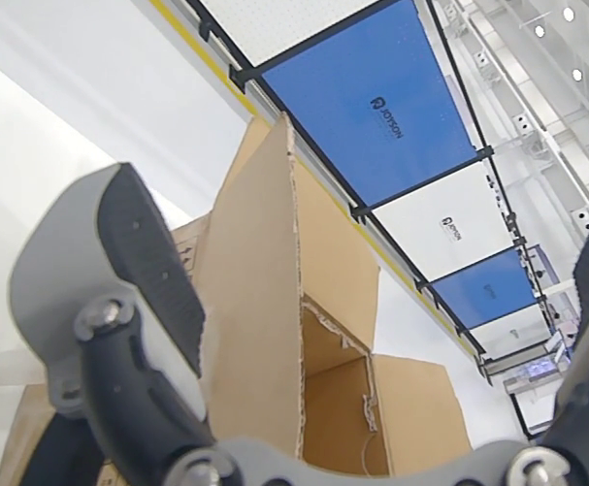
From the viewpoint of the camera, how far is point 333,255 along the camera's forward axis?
1.783 ft

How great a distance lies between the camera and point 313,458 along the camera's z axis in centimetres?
55.8

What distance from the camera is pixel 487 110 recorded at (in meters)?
7.12

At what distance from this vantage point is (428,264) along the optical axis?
4.02 meters

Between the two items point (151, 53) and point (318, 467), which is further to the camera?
point (151, 53)

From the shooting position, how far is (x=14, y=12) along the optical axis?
1.35m

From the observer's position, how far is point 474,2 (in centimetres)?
764.3

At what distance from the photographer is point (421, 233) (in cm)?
368.4

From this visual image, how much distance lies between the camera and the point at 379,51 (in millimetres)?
2420

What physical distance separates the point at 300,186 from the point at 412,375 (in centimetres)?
29.2

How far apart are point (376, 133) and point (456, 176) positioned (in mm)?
762

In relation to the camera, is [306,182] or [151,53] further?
[151,53]

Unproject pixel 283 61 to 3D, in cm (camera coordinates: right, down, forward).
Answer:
(-6.4, -98.3, 245.4)

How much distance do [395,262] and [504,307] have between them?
1693 millimetres

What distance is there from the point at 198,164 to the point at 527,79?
284.22 inches

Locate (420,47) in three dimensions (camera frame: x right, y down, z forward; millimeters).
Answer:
(693, -1090, 2405)

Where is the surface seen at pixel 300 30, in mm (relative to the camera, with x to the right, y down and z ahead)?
(20, -1102, 2314)

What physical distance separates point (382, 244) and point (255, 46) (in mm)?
1882

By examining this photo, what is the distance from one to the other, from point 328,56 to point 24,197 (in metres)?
2.26

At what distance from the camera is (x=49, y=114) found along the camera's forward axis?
50.0 cm
